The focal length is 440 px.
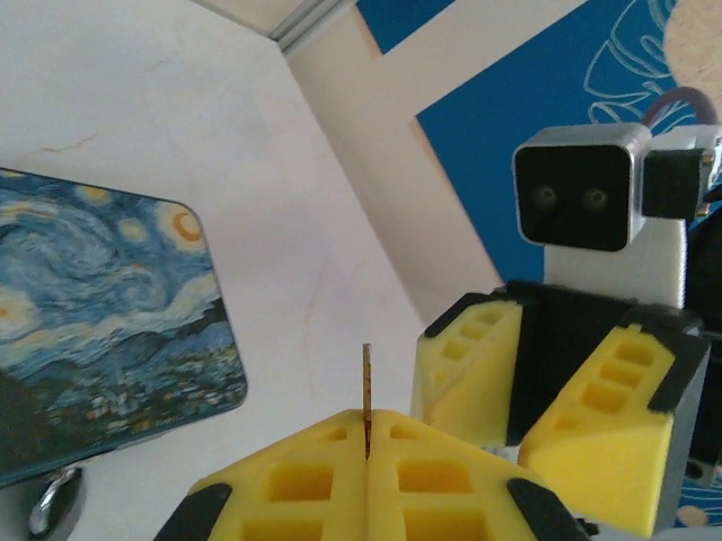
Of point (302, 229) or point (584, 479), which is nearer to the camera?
point (584, 479)

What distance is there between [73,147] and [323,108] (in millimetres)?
507

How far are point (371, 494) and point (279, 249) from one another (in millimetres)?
419

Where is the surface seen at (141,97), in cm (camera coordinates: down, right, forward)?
(-15.3, -19.8, 39.5)

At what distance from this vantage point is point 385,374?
532 mm

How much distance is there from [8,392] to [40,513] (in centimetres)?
5.8

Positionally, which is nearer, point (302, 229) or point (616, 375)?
point (616, 375)

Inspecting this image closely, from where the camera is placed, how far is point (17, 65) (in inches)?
12.08

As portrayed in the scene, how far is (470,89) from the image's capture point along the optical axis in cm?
67.1

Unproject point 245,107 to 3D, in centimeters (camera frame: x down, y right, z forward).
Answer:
(-19.6, -14.3, 54.0)

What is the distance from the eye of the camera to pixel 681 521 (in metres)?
0.599

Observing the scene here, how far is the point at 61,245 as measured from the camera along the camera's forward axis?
0.650 ft

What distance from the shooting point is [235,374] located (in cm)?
24.8

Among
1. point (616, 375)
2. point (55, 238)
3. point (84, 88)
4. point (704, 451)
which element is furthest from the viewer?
point (84, 88)

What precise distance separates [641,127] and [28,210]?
0.247 metres

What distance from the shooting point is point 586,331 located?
0.171 meters

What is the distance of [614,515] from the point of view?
0.363 feet

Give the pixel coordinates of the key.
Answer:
(367, 383)
